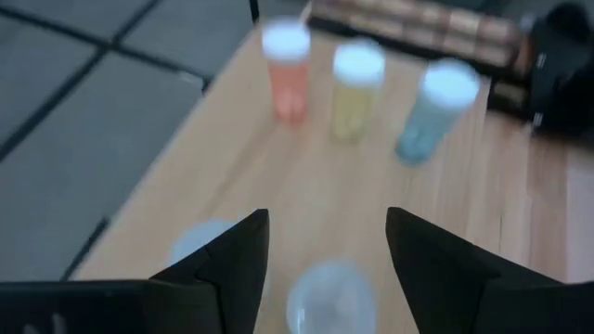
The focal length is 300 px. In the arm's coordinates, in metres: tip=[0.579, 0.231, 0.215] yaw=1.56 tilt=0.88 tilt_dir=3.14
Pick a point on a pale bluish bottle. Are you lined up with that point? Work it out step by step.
Pale bluish bottle: pixel (450, 83)
Where the gripper would land if lowered vertically: (320, 263)
Offset right in the image ≈ 0.062 m
Offset up in the image ≈ 0.070 m
Image right, in the arm's axes = (cos(yaw), sin(yaw)) = (cos(1.56), sin(1.56)) = (0.011, 1.000)
Image up, in the arm's axes = (-sin(yaw), cos(yaw)) = (-1.000, 0.011)
Move = offset right × image right + offset up × image up = 0.062 × (0.011, 1.000) + 0.070 × (-1.000, 0.011) = (-0.069, 0.063) m
New position = tip + move = (0.579, 0.231) + (-0.069, 0.063) = (0.510, 0.294) m
Distance to move = √((-0.069)² + 0.063²) = 0.093 m
Lined up (within 0.02 m)? 0.093 ≥ 0.02, so no
